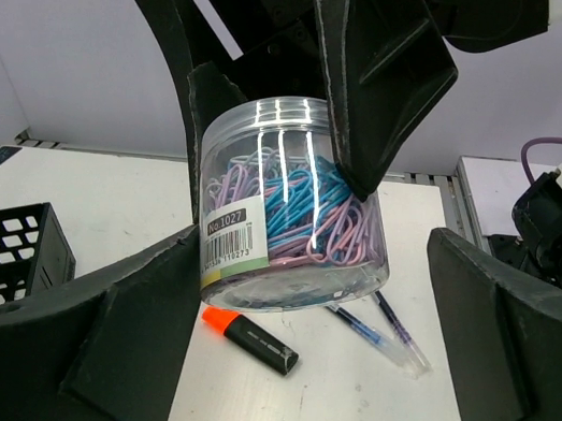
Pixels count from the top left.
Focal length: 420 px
(1) With 0.06 meters more along my pointing direction, would I still be short of the orange highlighter at (229, 323)?
1. No 2. Yes
Solution: 2
(2) State the distance between the gripper fingertips and the jar at (289, 241).
1. 0.064 meters 2. 0.101 meters 3. 0.158 meters 4. 0.041 meters
Solution: 4
(3) How far is the orange highlighter at (229, 323) laterally from where the fingertips are?
1. right: 0.096 meters 2. left: 0.096 meters
Solution: 2
